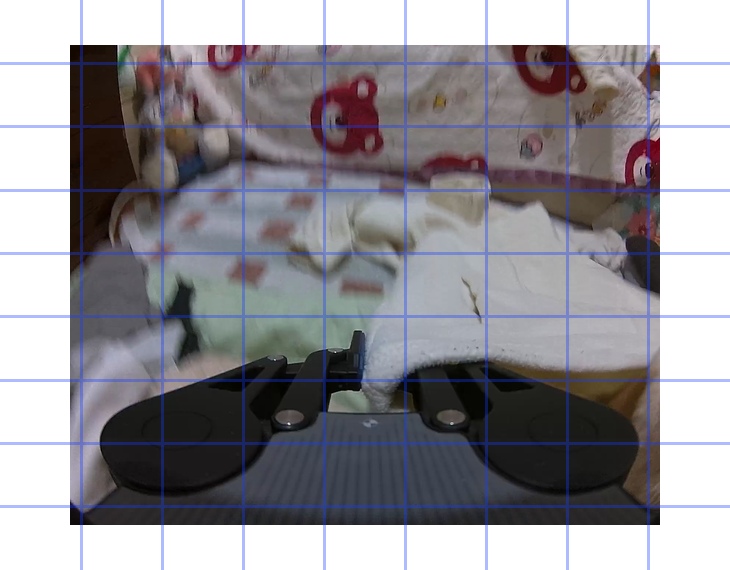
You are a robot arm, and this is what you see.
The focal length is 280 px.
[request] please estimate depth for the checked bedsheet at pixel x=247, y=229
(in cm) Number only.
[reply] 55.6
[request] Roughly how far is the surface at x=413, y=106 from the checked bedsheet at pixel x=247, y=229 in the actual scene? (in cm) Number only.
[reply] 52.7
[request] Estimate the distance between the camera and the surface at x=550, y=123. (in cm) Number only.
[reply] 55.6
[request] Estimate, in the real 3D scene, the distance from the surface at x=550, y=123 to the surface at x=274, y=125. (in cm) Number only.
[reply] 81.8
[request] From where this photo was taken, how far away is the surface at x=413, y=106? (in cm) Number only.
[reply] 63.4
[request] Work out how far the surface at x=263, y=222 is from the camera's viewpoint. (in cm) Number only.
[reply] 57.8
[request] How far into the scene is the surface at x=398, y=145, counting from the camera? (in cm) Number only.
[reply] 71.4
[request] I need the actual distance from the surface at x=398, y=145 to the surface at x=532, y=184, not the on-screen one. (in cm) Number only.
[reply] 40.7
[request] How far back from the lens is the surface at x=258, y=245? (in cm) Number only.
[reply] 52.0
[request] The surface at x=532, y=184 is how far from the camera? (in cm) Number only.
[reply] 67.4
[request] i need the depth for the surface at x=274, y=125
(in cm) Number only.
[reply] 74.1
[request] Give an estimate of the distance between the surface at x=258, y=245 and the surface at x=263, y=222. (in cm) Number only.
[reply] 8.3
